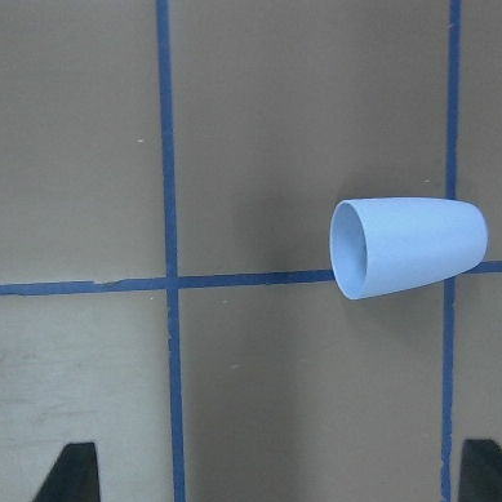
Is the cup at [392, 244] further left than the gripper is? Return JSON. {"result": false}
In the end effector frame, what up/down move lines me up with the cup at [392, 244]? I need it in millimeters. Return JSON. Positive means down. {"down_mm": -25}
